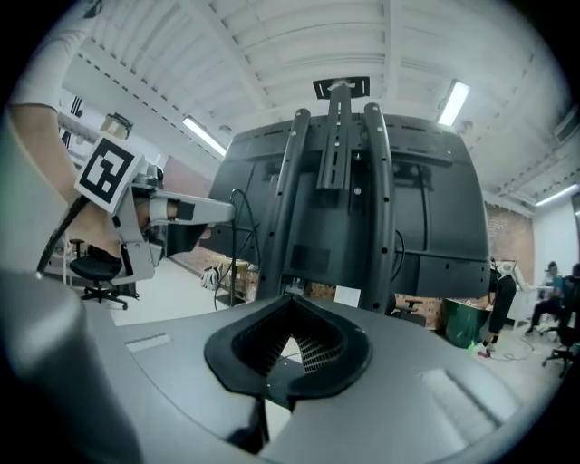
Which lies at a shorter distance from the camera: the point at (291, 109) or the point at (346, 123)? the point at (346, 123)
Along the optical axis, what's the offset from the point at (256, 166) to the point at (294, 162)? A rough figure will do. -21 centimetres
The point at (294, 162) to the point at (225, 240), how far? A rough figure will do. 35 centimetres
